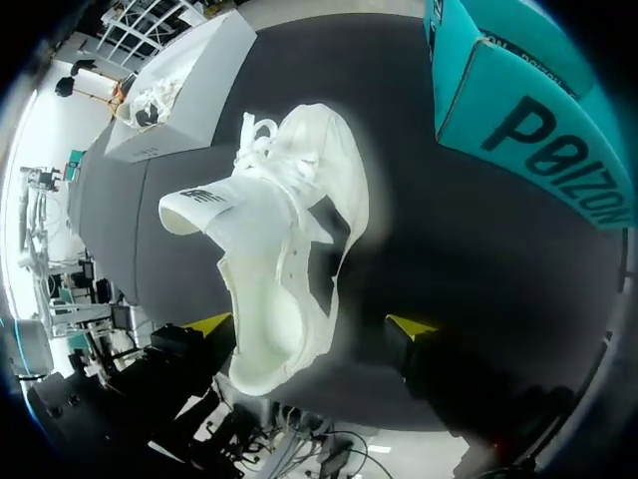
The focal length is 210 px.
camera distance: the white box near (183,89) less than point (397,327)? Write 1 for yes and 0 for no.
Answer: 0
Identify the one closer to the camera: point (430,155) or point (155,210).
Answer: Point (430,155)
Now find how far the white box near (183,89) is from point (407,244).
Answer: Roughly 14.1 in
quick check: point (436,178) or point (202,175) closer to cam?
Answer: Point (436,178)
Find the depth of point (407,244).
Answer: Roughly 8.2 in
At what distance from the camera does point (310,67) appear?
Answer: Roughly 9.4 in
